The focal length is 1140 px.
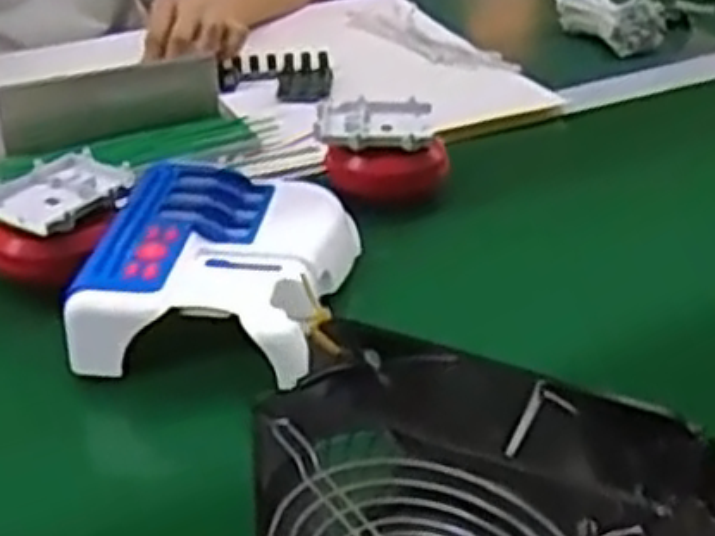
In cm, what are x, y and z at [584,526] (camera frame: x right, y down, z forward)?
(7.3, 8.3, 36.6)

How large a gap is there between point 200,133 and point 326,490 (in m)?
0.53

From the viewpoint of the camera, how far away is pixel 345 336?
435mm

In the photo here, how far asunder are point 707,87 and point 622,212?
130mm

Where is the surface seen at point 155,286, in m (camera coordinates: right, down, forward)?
(-0.111, 0.010, 0.628)

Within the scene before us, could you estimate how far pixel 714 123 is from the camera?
0.99 metres

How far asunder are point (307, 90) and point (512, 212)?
0.20 m

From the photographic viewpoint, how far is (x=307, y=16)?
1132 millimetres

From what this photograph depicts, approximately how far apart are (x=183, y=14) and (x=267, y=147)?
18.0 centimetres

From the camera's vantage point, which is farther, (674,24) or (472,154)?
(674,24)

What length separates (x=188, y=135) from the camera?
89.0cm

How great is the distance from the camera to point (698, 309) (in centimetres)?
102.2

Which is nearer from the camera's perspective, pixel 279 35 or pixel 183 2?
pixel 183 2

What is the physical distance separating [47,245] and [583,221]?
1.586ft

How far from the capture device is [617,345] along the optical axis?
100.9cm

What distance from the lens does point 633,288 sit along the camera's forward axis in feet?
3.33

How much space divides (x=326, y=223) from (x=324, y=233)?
0.038 feet

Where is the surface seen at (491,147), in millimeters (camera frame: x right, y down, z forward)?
(112, -101, 951)

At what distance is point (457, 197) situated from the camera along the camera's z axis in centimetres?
92.1

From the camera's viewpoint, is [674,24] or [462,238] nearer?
[462,238]

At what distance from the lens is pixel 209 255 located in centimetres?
66.4
